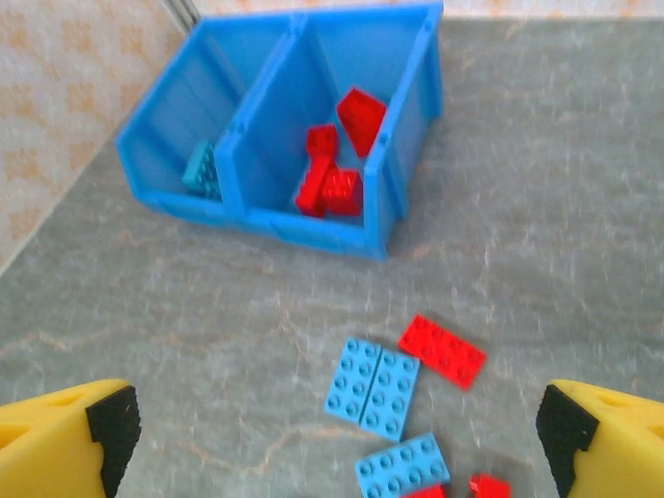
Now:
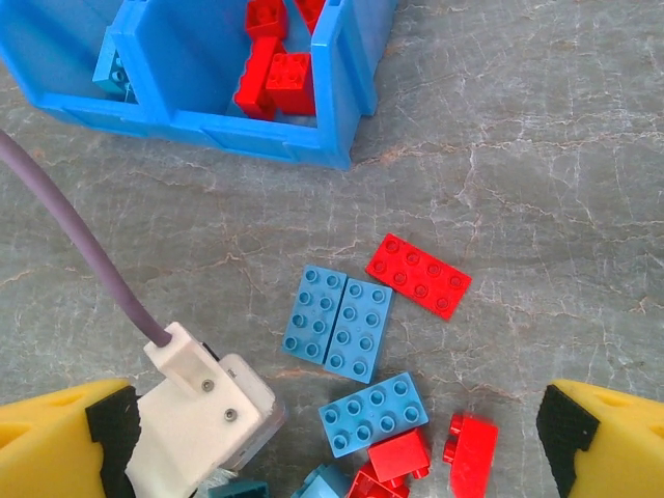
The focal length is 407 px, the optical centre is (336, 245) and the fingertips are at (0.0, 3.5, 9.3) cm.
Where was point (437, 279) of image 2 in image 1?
[458, 354]
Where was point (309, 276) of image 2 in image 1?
[350, 345]
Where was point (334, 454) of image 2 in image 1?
out of view
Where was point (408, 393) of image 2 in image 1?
[432, 452]
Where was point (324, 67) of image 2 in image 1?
[373, 188]
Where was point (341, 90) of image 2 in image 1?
[383, 201]
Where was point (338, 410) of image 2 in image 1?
[371, 464]
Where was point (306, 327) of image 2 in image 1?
[346, 389]
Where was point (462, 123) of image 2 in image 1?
[477, 228]
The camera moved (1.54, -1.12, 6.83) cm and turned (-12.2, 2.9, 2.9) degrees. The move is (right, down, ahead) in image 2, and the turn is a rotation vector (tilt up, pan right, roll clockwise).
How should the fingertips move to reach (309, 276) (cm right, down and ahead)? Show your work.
In image 1: (350, 345)
Lens distortion: small
Without the rotation = (350, 345) rotated by (12.2, -2.9, -2.9) degrees = (332, 256)
Disparity in x = 332 - 309 = 23 px
Pixels from centre = 332 - 336 = -4 px
Depth = (focal length * move right - pixels from centre * move ahead) / disparity = (407 * 1.54 - (-4) * 6.83) / 23 = (626.78 - (-27.32)) / 23 = 654.1 / 23 = 28.4 cm
Right of the camera = (x - centre x) * depth / focal length = (309 - 336) * 28.4 / 407 = -1.9 cm
Down from the camera = (y - centre y) * depth / focal length = (276 - 245) * 28.4 / 407 = 2.2 cm
Offset = (right, down, depth) - fingertips = (-1.9, 2.2, 28.4) - (0.0, 3.5, 9.3) = (-1.9, -1.3, 19.1) cm
Is that point where the fingertips would close? no
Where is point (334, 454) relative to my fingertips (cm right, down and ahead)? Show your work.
In image 1: out of view, so can't triangulate
Depth ≈ 25.3 cm
Right of the camera = (x - centre x) * depth / focal length = (334 - 336) * 25.3 / 407 = -0.1 cm
Down from the camera = (y - centre y) * depth / focal length = (454 - 245) * 25.3 / 407 = 13.0 cm
Offset = (right, down, depth) - fingertips = (-0.1, 13.0, 25.3) - (0.0, 3.5, 9.3) = (-0.1, 9.5, 16.0) cm
Is that point where the fingertips would close? no
